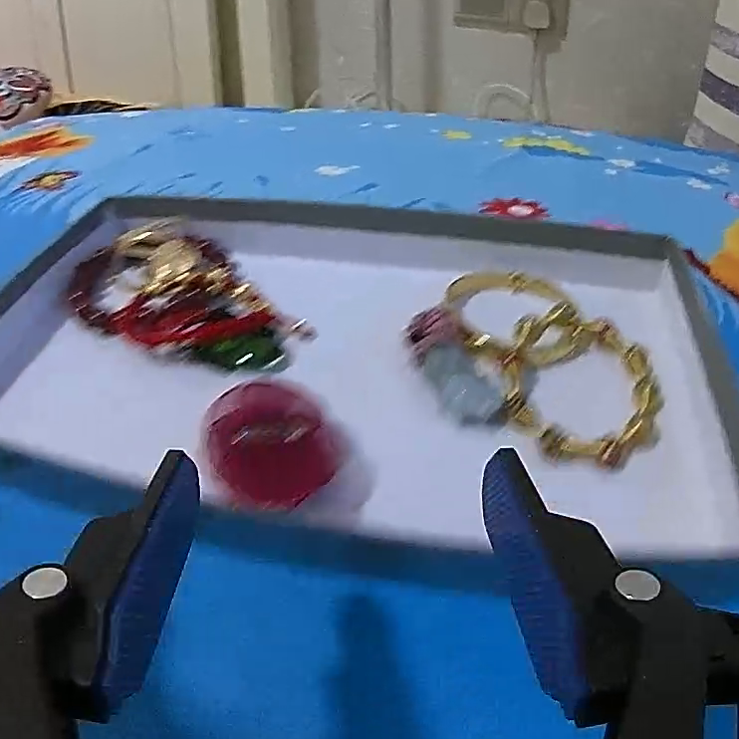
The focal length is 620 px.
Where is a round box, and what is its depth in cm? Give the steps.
Location: (271, 444)
Opposite edges: (216, 480), (322, 409)
Apparent size = sqrt((322 - 216)^2 + (480 - 409)^2) = 128 px
True size ≈ 4.0 cm
Distance from the camera = focal length * true size / apparent size = 620 * 4.0 / 128 = 19.4 cm
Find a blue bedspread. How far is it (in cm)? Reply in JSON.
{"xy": [435, 653], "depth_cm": 14.4}
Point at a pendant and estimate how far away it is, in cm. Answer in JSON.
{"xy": [460, 389], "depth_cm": 20.8}
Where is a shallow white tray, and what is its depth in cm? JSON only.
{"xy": [714, 374], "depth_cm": 19.1}
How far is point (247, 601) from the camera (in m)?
0.160
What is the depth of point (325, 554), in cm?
15.6
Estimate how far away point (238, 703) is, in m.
0.134
